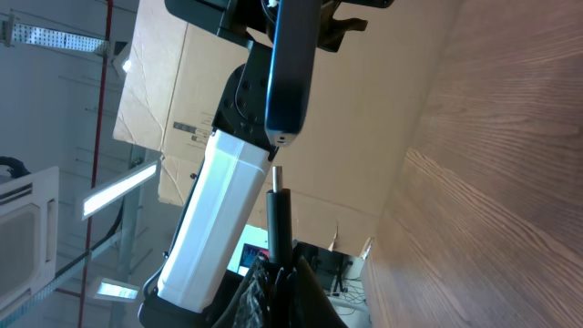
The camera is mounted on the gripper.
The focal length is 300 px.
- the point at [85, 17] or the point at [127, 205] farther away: the point at [127, 205]
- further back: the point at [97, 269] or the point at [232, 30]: the point at [97, 269]
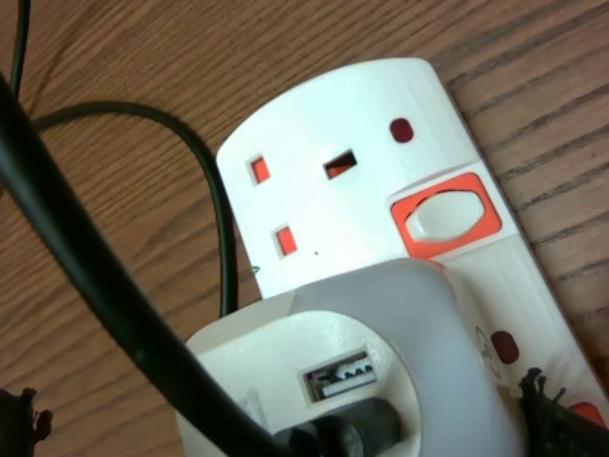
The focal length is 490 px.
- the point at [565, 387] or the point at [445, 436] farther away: the point at [565, 387]
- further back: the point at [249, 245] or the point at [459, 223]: the point at [249, 245]
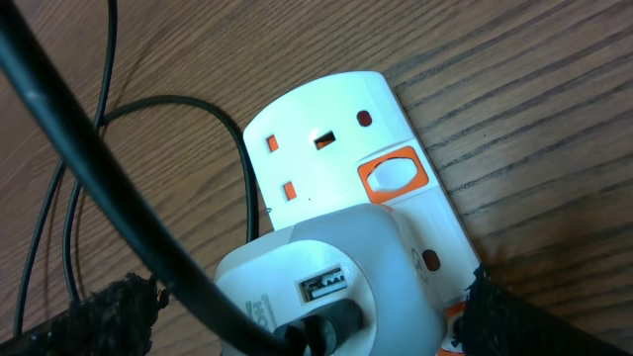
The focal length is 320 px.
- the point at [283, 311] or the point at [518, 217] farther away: the point at [518, 217]
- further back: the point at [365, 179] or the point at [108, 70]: the point at [108, 70]
